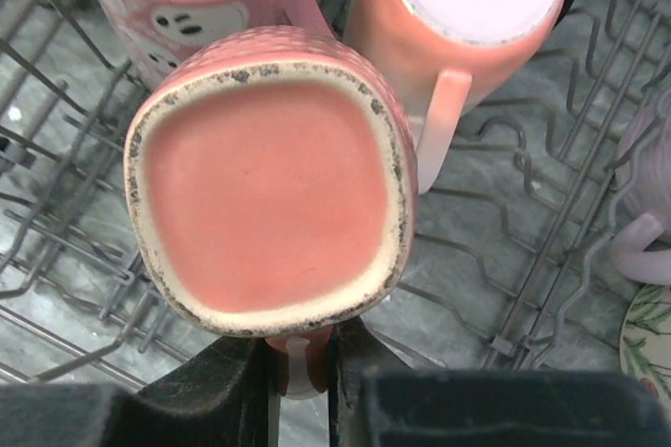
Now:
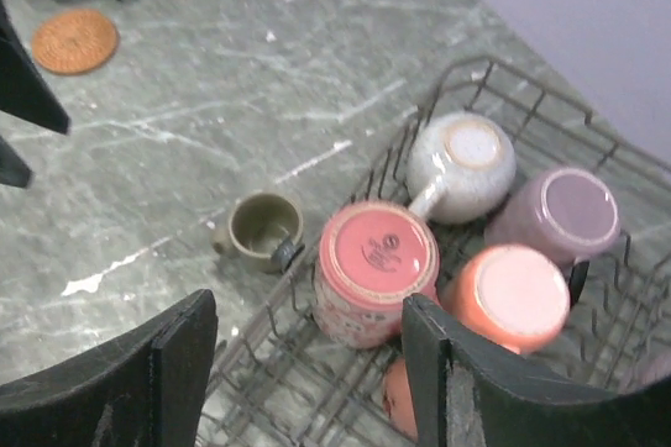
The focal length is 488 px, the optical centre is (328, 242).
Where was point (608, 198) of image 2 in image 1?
out of view
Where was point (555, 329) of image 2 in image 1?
[538, 32]
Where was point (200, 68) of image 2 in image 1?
out of view
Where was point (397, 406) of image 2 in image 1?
hidden
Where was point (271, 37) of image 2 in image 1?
out of view
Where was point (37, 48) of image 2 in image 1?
out of view
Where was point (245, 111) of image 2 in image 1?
out of view
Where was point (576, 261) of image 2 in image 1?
out of view
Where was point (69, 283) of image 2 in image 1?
out of view
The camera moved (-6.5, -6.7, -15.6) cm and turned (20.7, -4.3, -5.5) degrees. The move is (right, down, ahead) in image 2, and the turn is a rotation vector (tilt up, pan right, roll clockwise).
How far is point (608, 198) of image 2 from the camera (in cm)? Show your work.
Match in image 1: out of view, so can't triangulate
Estimated depth ≈ 40.5 cm
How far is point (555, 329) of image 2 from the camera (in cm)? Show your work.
Match in image 1: (538, 32)
Lens distortion: small
Corrected for the turn = (538, 32) rotated by (-20.7, 4.3, 5.5) degrees = (575, 237)
Shift in y = 237 - 329 = -92 px
Pixels from centre = 237 - 242 = -5 px
Depth = (focal length * move down - pixels from centre * move ahead) / shift = (488 * (-6.7) - (-5) * (-15.6)) / (-92) = (-3269.6 - 78) / (-92) = -3347.6 / (-92) = 36.4 cm
